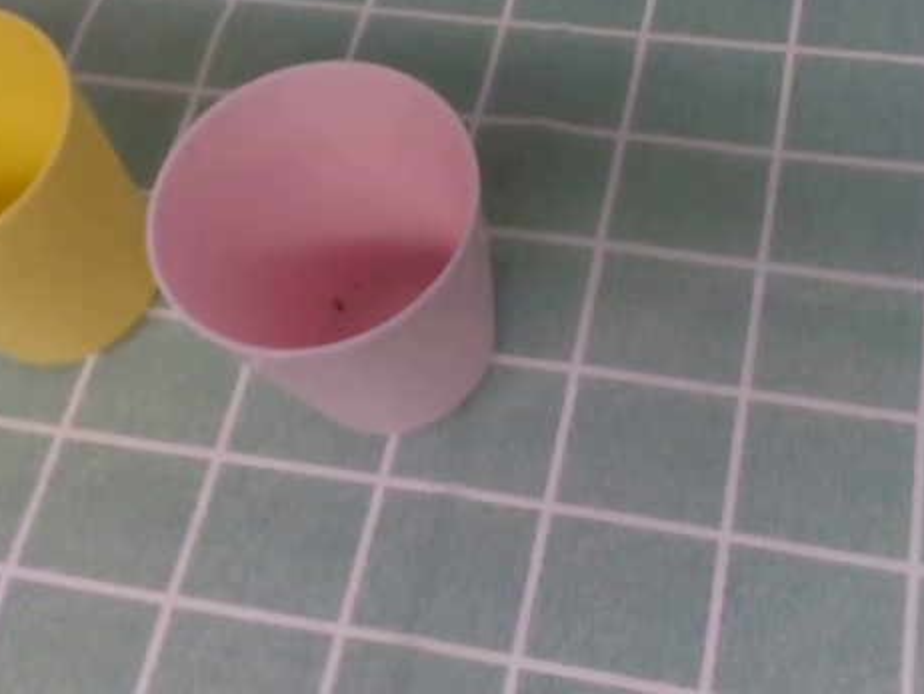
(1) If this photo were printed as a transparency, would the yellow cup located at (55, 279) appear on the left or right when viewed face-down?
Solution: right
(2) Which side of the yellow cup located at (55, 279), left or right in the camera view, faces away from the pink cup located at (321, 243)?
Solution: left
